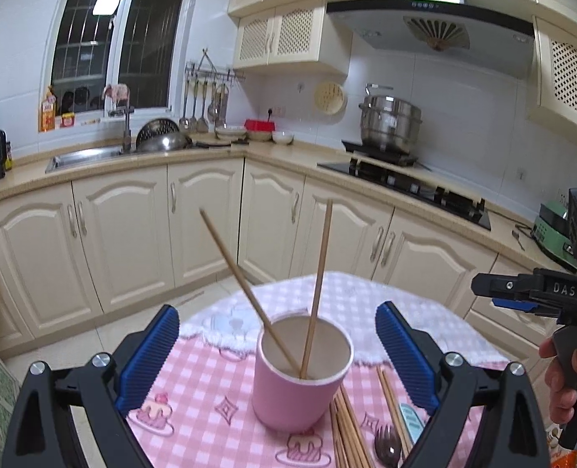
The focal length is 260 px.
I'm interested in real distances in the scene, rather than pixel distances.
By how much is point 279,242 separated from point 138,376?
3.994ft

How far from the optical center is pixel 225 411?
21.9 cm

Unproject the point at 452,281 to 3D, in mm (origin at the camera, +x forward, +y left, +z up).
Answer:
(743, -568, -160)

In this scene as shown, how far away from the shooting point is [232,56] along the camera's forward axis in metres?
1.514

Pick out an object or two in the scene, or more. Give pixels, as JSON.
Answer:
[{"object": "pink cup", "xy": [302, 378]}]

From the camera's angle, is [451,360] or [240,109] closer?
[451,360]

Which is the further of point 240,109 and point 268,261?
point 240,109

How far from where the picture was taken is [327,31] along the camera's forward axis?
42.03 inches

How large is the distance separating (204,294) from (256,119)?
1395 millimetres

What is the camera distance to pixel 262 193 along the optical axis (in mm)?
1272

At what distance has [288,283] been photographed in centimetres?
44.7

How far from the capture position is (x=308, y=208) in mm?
1106

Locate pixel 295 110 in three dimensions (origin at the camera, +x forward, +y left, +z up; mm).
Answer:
(1688, -56, 883)

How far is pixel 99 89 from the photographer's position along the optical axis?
1.044 metres

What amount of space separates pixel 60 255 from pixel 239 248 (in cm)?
102.1

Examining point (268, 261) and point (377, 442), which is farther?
point (268, 261)

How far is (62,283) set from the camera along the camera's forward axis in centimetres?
76.7

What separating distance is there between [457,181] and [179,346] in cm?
139.7
